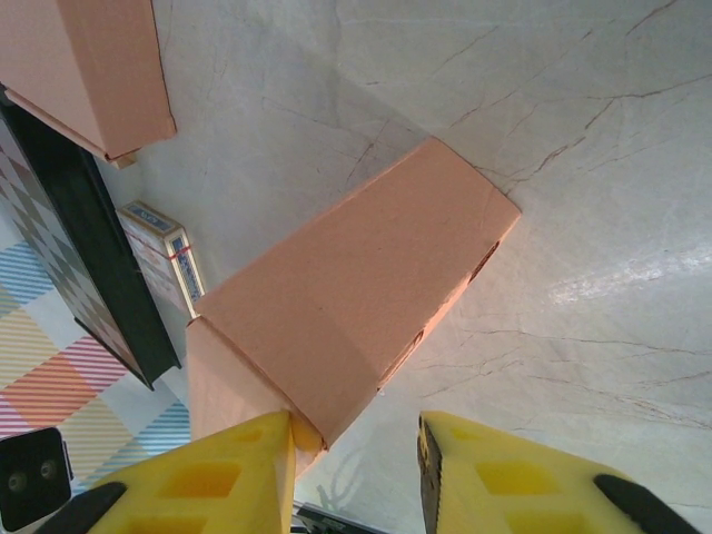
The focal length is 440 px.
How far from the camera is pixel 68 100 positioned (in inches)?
8.53

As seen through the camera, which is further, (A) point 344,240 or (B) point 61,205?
(B) point 61,205

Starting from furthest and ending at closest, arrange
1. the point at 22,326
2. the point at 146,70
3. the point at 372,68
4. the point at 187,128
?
the point at 22,326 > the point at 187,128 > the point at 146,70 > the point at 372,68

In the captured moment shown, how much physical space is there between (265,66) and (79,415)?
2.216ft

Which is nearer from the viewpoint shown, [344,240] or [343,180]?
[344,240]

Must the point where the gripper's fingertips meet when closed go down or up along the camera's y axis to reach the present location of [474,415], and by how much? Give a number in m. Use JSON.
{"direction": "down", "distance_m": 0.041}

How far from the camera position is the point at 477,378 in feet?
0.678

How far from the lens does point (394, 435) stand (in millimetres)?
292

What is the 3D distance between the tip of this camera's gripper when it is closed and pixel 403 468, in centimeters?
24.8

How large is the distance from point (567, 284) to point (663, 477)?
9.3 centimetres

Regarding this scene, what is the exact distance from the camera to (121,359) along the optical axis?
21.41 inches

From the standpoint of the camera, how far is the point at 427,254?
12.2 centimetres

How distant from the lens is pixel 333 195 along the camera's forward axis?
0.649 ft

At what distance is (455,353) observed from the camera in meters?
0.207

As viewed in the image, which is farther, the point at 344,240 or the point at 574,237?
the point at 574,237

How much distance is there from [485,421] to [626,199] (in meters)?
0.139

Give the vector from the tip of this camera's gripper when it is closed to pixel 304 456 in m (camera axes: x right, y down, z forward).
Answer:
(-0.012, 0.007, 0.004)

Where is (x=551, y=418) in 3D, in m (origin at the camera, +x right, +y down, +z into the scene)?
(0.088, 0.066, 0.191)

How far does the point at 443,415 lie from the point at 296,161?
0.475 ft

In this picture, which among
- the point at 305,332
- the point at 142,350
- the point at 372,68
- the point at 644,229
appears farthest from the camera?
the point at 142,350

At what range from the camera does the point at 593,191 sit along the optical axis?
0.127 meters

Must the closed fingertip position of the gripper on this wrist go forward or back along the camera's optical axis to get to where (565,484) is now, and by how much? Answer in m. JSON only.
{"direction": "back", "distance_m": 0.031}

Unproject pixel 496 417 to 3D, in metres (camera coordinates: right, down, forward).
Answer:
(0.072, 0.073, 0.214)

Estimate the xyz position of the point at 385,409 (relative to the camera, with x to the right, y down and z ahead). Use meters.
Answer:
(0.022, 0.091, 0.280)

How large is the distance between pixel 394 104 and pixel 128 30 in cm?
13.7

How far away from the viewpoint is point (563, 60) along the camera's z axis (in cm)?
11.4

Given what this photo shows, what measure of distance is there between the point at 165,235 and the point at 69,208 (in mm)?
114
